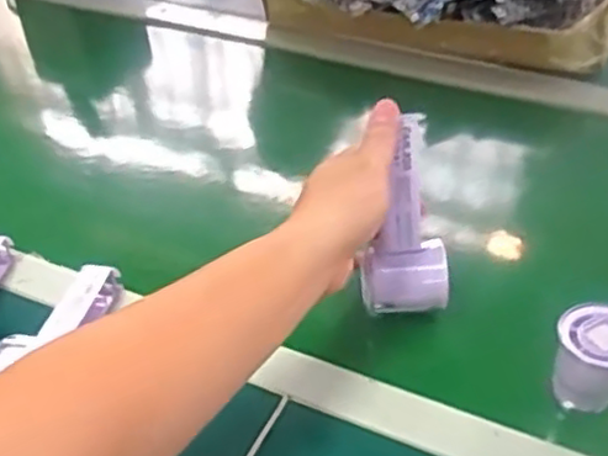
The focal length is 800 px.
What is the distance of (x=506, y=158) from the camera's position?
2.276 meters

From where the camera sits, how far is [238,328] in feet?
1.498

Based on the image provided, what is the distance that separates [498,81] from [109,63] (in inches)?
23.30

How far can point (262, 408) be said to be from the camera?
568mm

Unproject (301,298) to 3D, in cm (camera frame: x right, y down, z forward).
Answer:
(-0.2, 4.4, 48.7)

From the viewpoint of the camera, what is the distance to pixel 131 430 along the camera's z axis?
1.325ft

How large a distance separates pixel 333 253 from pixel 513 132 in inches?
18.72

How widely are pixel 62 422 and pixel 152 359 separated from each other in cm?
6.2

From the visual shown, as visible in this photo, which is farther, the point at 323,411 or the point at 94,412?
the point at 323,411

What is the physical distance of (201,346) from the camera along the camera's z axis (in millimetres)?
441

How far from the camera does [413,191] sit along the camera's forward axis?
603 mm

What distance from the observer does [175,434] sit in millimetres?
430

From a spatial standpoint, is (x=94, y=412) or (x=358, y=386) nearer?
(x=94, y=412)

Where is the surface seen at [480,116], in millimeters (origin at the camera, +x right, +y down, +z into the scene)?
(190, -116, 919)

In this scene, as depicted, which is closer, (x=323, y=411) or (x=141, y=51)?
(x=323, y=411)

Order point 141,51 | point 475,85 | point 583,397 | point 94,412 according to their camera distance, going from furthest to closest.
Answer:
point 141,51, point 475,85, point 583,397, point 94,412

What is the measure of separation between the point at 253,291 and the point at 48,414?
0.140m

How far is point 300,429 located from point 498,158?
1836 mm

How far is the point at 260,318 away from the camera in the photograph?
1.528 ft

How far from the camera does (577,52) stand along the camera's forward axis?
2.790 feet

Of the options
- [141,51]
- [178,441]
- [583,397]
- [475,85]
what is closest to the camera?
[178,441]

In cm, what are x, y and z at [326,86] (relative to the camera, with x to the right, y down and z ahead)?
(2.4, -15.9, 97.5)

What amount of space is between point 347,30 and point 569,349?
486 mm
